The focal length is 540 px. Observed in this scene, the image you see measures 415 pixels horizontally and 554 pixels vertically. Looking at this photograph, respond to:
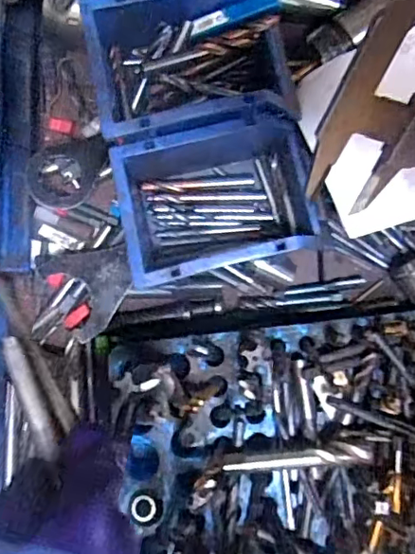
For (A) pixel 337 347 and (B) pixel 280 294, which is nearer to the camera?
(A) pixel 337 347

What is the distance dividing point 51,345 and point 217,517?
0.625 ft

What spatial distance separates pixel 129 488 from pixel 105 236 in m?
0.201

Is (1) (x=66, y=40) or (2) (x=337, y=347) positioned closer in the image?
(2) (x=337, y=347)

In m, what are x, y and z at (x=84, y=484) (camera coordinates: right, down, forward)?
(-0.056, 0.092, 0.258)

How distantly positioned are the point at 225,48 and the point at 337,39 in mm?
100

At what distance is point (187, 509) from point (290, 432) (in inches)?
3.58

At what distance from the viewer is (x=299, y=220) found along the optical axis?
0.423 m

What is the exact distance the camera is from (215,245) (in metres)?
0.436

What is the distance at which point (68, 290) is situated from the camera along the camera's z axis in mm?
457

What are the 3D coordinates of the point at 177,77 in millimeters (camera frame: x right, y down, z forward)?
(-23, -157, 404)

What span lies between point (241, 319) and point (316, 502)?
0.147 meters

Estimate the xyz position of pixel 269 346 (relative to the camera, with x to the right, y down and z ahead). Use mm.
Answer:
(47, 50, 419)

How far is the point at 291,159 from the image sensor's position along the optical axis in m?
0.419

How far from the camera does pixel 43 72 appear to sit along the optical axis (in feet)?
1.611

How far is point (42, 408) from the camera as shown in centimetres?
29.9

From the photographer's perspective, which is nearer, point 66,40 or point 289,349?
point 289,349

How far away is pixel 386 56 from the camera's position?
0.189 metres

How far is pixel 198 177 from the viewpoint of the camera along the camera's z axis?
1.474ft

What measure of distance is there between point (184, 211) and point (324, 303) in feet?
0.465

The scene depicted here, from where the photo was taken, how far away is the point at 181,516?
40.2cm
